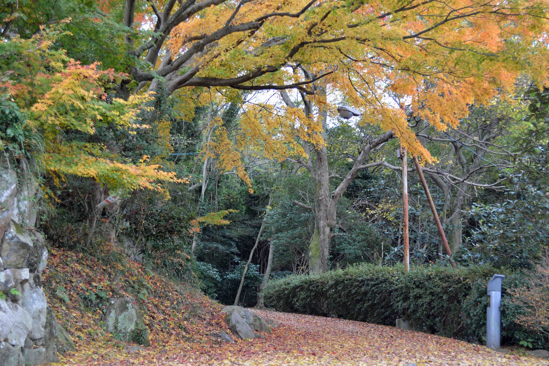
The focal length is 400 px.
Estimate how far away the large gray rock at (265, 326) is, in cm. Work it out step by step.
Endpoints: (263, 318), (263, 332)
Actual size ~ 29.7 cm
Size in pixels = 332 - 318 = 14 px
Depth = focal length * actual size / size in pixels = 400 * 29.7 / 14 = 848.6 cm
